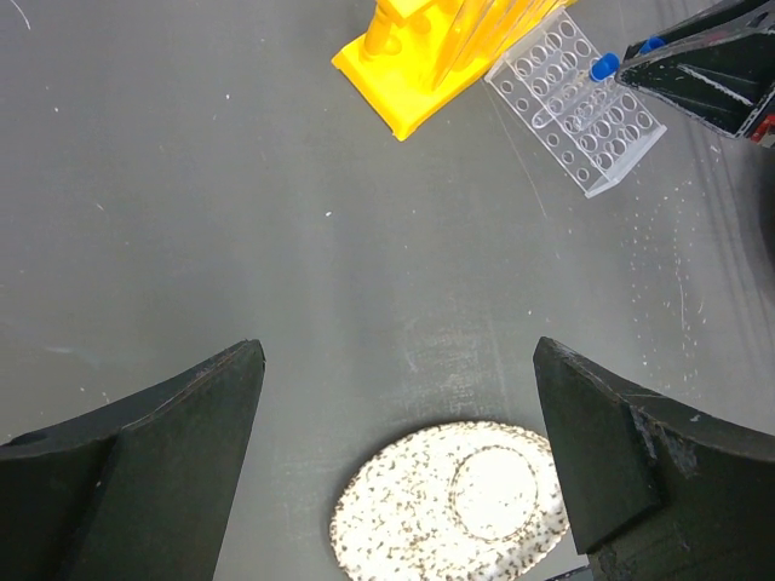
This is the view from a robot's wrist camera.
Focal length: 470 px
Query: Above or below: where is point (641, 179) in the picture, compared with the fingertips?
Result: above
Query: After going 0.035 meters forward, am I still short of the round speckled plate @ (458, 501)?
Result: no
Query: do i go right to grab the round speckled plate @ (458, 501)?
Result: yes
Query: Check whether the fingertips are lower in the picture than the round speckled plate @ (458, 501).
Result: no
